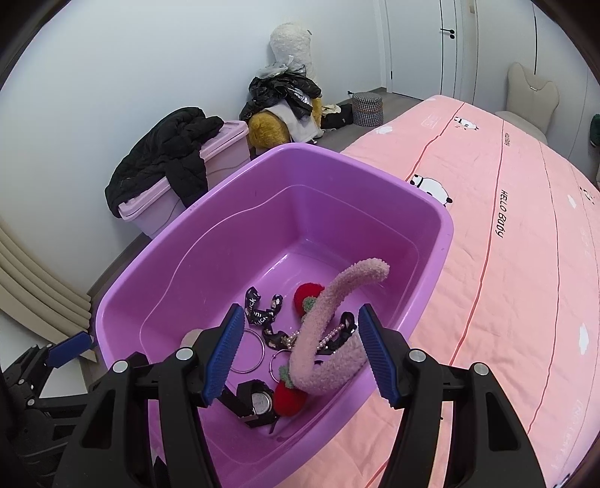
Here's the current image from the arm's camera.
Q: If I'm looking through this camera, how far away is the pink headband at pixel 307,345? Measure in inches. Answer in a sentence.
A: The pink headband at pixel 307,345 sits 10.9in from the camera.
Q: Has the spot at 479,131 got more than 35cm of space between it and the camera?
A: yep
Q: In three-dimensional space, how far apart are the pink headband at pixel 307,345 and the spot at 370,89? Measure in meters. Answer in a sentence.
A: Measured in 3D, the distance from the pink headband at pixel 307,345 to the spot at 370,89 is 2.912m.
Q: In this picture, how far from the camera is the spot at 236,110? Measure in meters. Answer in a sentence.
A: Looking through the camera, the spot at 236,110 is about 1.291m away.
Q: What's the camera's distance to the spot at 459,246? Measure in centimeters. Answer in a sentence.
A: From where the picture was taken, the spot at 459,246 is about 38.1cm away.
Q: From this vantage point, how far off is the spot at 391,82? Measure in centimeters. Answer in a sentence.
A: In this image, the depth of the spot at 391,82 is roughly 209.4cm.
